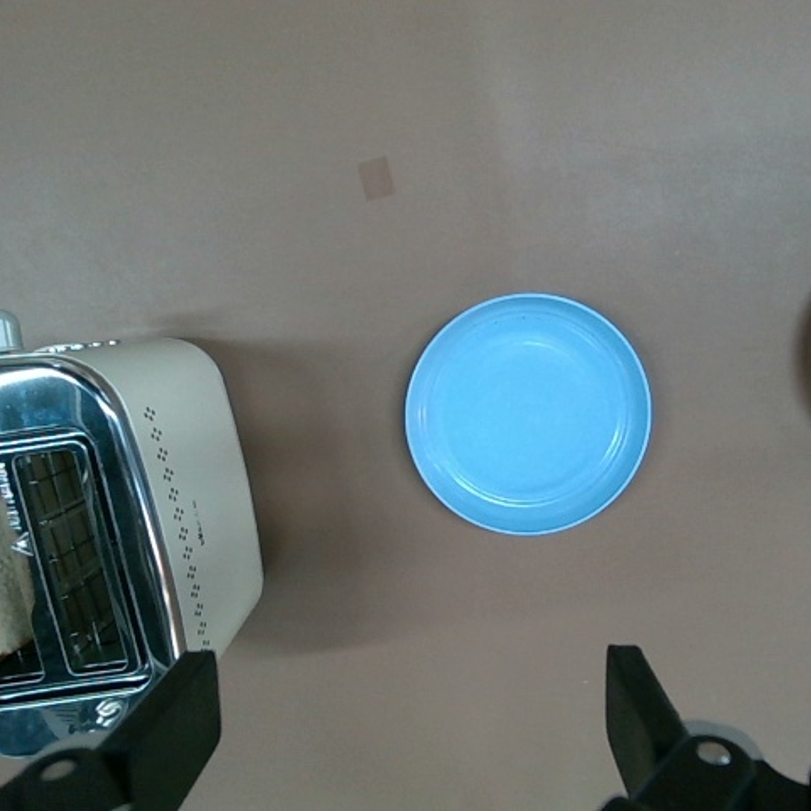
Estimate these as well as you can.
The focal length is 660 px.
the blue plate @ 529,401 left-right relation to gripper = right
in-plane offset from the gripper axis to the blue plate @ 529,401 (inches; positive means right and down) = (2.7, -1.5)
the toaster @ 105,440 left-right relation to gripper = left
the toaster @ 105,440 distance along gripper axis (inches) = 8.2
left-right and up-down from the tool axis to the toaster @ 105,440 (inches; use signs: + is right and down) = (-7.5, -1.1)
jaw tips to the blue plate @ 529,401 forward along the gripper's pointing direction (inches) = 15.2
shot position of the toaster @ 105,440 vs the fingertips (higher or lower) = higher
